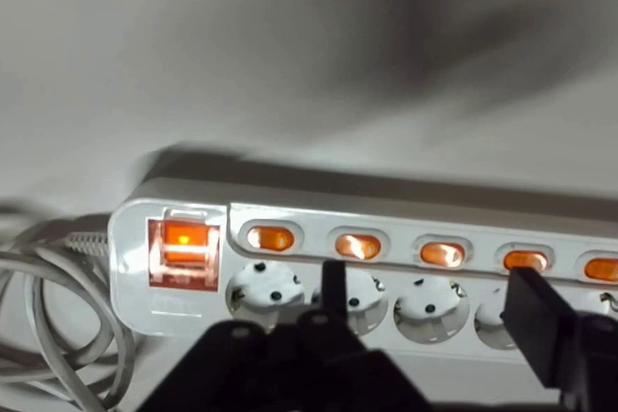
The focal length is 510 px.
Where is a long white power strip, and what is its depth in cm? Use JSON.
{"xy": [221, 246], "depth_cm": 24.1}
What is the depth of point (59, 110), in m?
0.250
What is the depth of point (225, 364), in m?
0.105
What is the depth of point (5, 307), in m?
0.288
